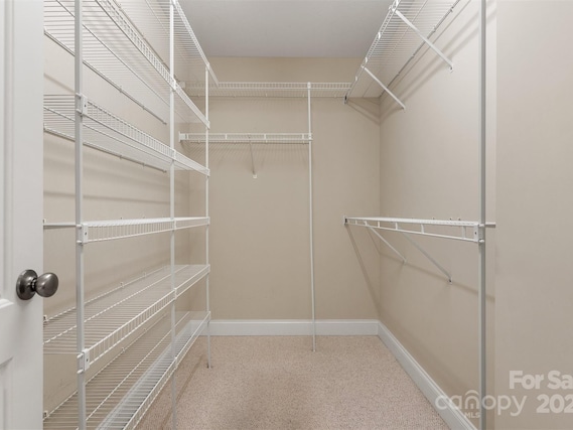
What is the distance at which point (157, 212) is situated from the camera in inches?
77.4

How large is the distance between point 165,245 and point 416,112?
183 cm

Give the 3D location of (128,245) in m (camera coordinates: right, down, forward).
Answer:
(-0.83, 0.16, 1.62)

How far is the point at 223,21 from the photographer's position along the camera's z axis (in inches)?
82.9

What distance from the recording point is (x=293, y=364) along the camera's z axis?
2109 millimetres

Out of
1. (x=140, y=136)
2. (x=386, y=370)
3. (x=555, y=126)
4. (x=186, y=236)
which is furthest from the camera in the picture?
(x=186, y=236)

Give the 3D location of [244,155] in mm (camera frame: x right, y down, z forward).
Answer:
(-359, -505, 2592)

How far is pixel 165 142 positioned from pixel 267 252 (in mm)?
1167

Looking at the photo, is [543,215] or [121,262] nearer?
[543,215]

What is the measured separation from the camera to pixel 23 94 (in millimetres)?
638

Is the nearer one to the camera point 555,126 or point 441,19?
point 555,126

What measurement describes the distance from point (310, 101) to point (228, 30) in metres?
0.82

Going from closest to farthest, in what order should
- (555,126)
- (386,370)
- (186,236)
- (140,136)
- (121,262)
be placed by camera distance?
(555,126) → (140,136) → (121,262) → (386,370) → (186,236)

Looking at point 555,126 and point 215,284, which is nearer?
point 555,126

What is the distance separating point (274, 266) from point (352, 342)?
885 mm

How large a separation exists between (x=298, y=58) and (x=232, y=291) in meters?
2.05

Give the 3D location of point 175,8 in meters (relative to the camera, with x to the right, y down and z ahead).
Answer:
(-0.56, -1.05, 1.55)

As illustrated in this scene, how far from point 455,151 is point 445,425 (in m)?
1.35

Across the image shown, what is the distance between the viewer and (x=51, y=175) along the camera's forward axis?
1.10 meters

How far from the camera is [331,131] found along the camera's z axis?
8.51 feet

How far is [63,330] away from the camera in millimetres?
1052

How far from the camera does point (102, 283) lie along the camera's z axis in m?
1.41

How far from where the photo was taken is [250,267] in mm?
2605
